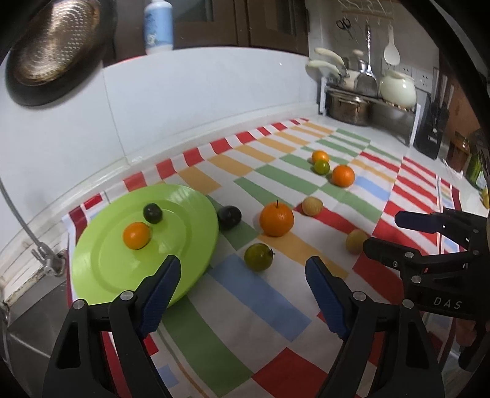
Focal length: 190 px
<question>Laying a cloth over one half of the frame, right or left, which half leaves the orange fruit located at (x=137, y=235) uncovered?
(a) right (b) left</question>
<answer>(a)</answer>
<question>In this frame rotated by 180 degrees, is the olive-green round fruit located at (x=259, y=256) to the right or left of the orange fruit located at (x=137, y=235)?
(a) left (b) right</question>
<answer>(a)</answer>
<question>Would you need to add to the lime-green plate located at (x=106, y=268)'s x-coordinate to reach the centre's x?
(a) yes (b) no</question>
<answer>(a)</answer>
